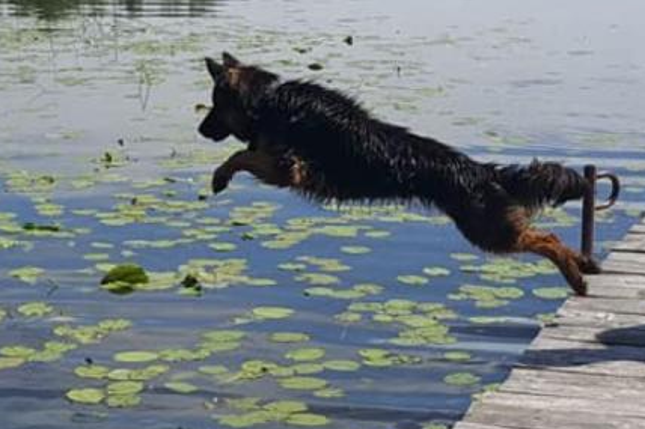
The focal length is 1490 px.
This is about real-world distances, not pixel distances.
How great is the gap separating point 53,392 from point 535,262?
10.6 ft

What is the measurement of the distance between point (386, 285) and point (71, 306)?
1.74 meters

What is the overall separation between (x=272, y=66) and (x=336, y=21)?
4.06 m

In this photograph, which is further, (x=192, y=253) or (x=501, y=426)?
(x=192, y=253)

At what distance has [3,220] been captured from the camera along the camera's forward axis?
9374 millimetres

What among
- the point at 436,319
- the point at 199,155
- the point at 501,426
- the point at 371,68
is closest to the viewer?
the point at 501,426

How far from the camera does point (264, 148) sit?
23.0 feet

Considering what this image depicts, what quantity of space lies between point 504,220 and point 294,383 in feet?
4.15

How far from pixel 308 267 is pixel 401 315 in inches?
38.2

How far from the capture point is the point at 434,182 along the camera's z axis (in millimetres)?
6542

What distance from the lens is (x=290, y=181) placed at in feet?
22.4

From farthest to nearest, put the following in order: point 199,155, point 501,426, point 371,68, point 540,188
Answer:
point 371,68 → point 199,155 → point 540,188 → point 501,426

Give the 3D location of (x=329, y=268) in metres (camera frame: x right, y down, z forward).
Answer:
(0.04, 0.31, 8.61)

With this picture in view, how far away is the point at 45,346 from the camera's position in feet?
23.9

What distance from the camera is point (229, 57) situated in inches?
291

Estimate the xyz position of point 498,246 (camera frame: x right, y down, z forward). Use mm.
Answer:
(758, 136, 6431)

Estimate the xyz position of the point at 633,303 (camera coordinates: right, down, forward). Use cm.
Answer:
(125, 36, 599)

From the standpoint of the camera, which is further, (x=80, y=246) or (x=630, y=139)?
(x=630, y=139)

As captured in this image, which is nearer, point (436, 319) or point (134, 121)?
point (436, 319)

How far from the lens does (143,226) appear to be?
30.7 ft

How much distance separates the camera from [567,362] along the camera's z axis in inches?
209

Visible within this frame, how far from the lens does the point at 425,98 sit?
13.7 meters

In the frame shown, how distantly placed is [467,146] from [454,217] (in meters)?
5.21
